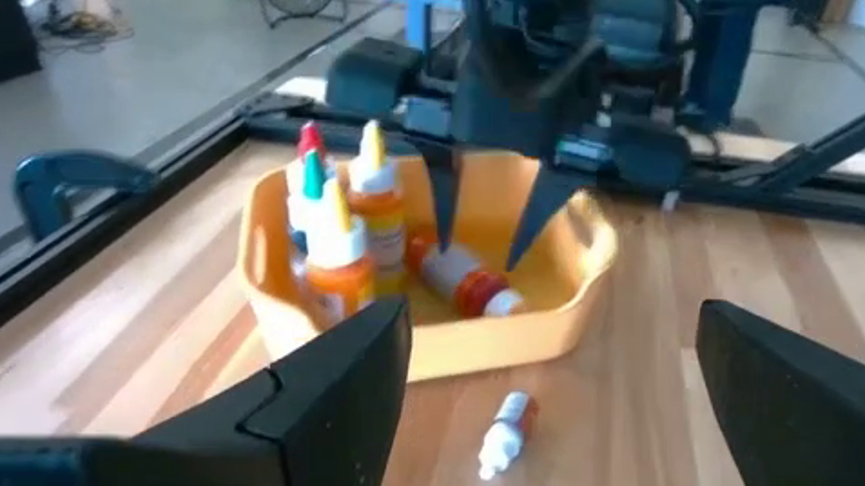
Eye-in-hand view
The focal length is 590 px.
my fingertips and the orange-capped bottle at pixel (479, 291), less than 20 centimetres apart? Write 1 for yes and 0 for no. 0
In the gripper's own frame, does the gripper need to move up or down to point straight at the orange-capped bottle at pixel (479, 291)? down
